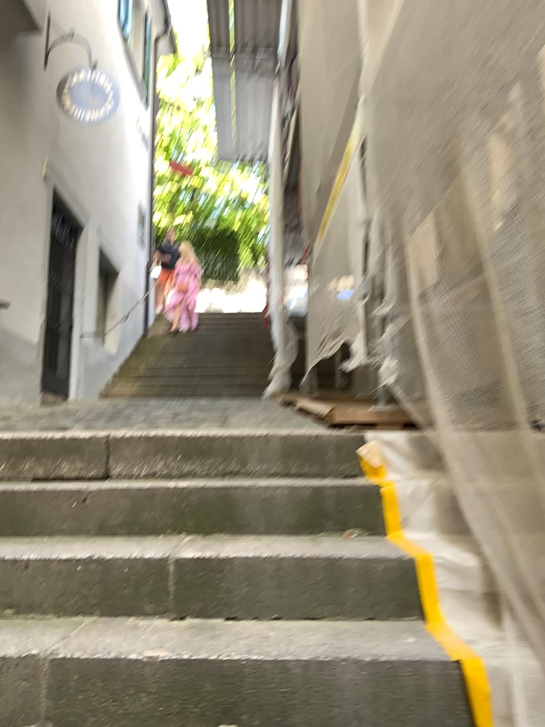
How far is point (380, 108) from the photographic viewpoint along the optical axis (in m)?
2.47

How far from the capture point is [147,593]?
166cm

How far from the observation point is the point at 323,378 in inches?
175

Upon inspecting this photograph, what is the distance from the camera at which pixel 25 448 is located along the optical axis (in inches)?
87.3

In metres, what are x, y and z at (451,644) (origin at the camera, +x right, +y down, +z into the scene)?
(0.41, 0.66, 1.40)

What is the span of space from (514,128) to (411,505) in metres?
1.17

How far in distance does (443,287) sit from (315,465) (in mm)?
842

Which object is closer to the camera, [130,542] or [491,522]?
[491,522]

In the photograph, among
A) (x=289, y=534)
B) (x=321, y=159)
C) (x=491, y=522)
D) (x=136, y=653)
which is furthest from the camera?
(x=321, y=159)

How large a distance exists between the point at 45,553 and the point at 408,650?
100 cm

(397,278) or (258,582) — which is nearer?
(258,582)

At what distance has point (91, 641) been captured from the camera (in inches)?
55.5

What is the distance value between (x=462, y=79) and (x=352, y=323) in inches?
68.7

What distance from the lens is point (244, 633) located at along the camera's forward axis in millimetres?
1428

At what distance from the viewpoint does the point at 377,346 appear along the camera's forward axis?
260 cm

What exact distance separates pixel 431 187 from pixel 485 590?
1.17 m

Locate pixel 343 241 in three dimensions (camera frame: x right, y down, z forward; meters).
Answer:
(0.42, -0.73, 3.66)

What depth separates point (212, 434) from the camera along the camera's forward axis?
7.37ft

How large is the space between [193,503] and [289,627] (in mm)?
652

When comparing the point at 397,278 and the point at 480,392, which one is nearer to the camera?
the point at 480,392

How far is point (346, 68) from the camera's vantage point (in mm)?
3748

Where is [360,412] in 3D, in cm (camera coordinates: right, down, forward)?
(36, 21, 252)

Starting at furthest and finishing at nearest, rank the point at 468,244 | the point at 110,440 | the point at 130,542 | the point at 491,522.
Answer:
the point at 110,440 → the point at 130,542 → the point at 468,244 → the point at 491,522
